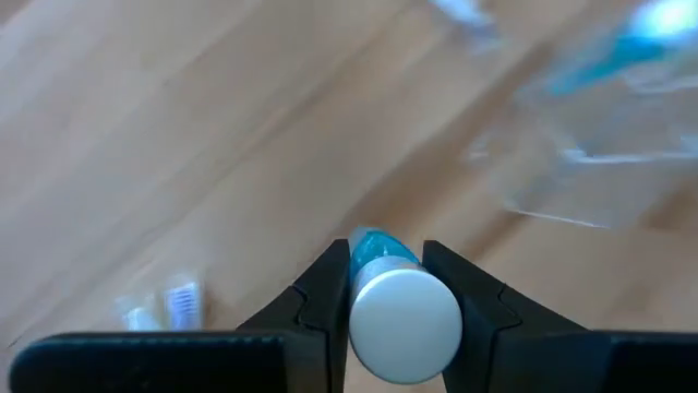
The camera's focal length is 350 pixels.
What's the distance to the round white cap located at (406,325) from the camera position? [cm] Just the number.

6.8

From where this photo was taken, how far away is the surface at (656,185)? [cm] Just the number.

24.9

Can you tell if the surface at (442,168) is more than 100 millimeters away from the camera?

yes

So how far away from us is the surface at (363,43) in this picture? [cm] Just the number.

23.2

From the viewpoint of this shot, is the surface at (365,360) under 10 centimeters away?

yes

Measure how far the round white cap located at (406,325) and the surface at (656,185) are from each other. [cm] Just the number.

27.6

